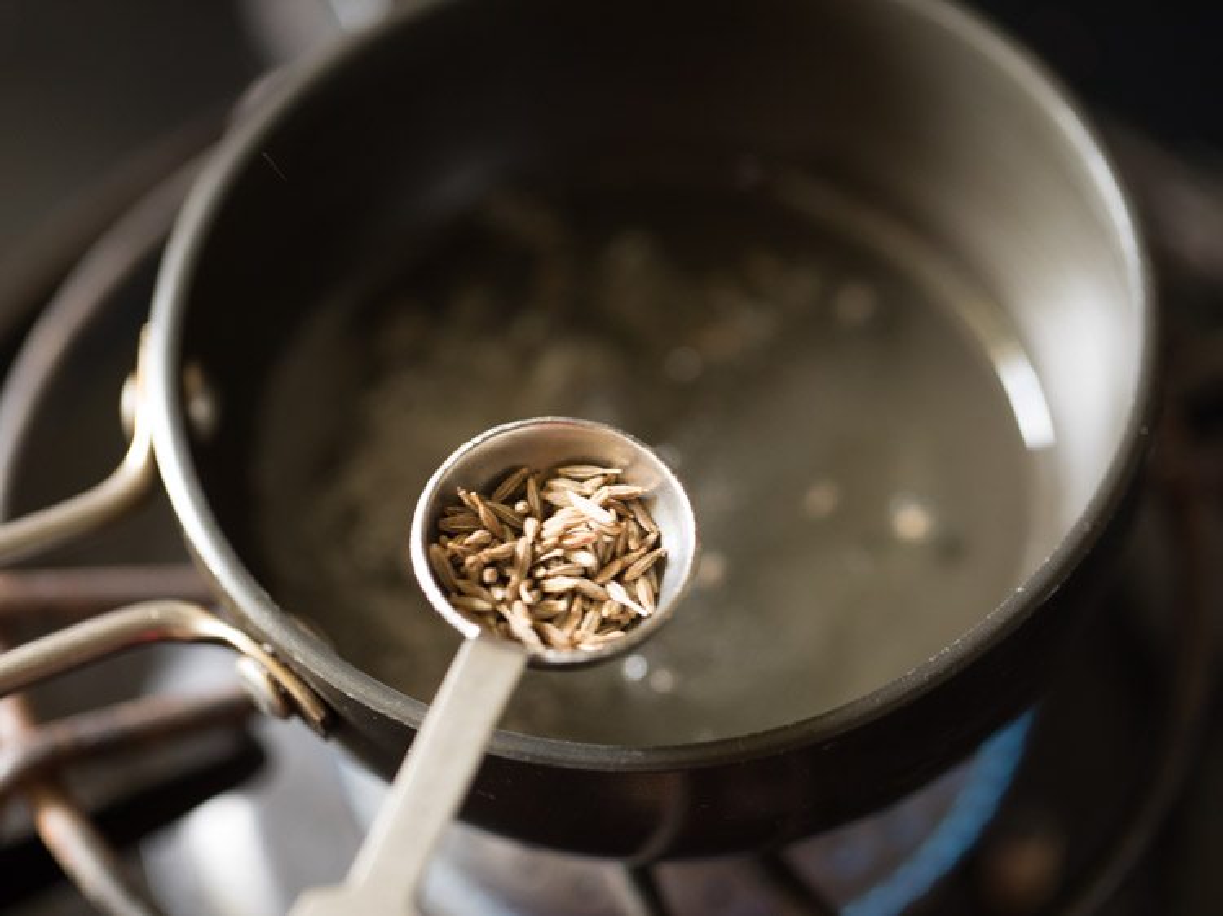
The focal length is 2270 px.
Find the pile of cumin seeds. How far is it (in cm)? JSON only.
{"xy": [551, 556], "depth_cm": 23.6}
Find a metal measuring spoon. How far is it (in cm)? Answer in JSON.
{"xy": [493, 657], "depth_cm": 21.7}
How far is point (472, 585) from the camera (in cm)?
23.1
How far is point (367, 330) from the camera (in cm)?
30.8
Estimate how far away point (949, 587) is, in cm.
28.7
